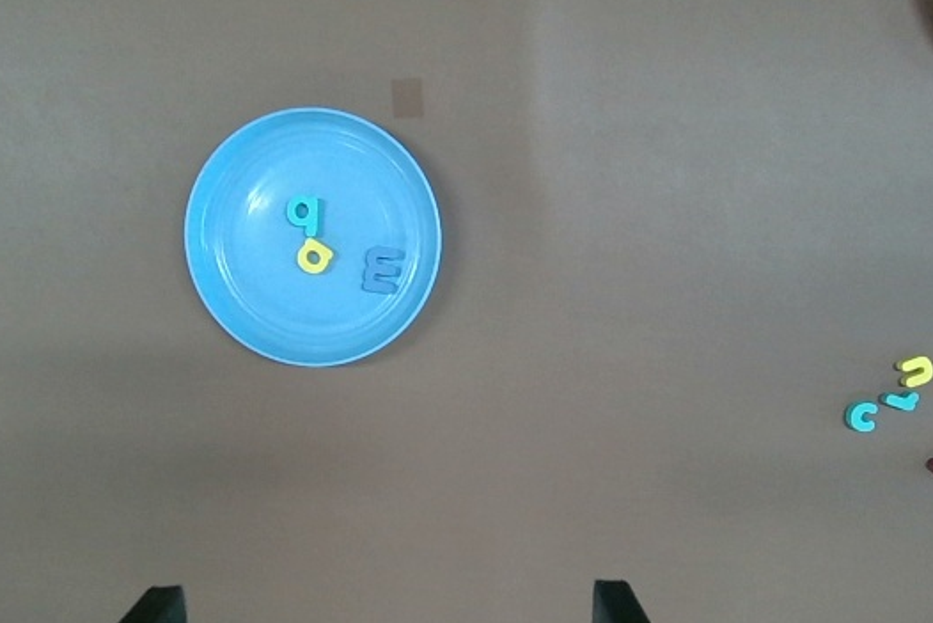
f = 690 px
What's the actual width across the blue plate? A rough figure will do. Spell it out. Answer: eight inches
